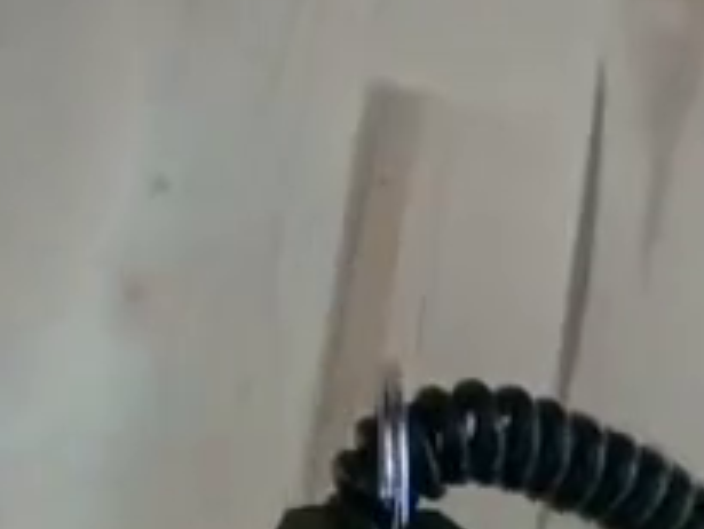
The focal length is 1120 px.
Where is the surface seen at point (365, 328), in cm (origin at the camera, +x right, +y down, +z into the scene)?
(0.2, 1.2, 20.8)

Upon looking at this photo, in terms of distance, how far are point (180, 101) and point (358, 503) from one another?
0.12 meters

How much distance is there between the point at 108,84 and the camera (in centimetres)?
20.4

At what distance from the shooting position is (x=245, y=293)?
204 mm

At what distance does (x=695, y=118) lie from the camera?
0.23m

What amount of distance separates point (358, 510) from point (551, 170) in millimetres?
127

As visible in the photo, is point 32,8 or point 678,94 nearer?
point 32,8

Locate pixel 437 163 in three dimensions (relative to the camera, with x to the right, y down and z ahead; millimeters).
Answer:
(16, -19, 215)

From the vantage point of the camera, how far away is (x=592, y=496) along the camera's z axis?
4.55 inches

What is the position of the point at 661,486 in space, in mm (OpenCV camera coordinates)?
(32, 23, 117)

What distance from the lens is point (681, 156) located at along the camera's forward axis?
226 mm

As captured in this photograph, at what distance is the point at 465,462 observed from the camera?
4.43 inches

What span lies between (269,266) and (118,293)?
0.091ft

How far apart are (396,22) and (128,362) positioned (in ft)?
0.27

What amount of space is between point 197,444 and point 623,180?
3.78 inches

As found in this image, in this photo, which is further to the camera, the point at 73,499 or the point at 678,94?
the point at 678,94

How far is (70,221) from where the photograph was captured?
0.653 ft

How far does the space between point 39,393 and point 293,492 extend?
0.159ft

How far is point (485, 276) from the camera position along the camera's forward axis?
214mm

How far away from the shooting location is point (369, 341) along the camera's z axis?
0.21 metres

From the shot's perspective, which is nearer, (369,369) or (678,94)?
(369,369)
